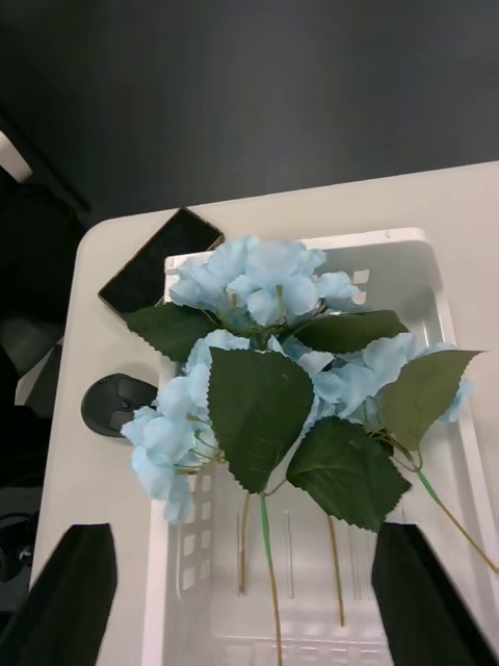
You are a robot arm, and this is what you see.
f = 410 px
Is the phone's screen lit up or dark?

The phone's screen is dark.

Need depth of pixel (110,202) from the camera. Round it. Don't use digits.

One hundred fifty-six centimetres

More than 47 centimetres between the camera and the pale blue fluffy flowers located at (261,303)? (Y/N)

N

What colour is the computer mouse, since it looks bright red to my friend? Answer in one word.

Black

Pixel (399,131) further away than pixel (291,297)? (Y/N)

Y

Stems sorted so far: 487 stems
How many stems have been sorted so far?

So far, 487 stems have been sorted.

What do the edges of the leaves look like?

The leaves have jagged, saw-toothed edges.

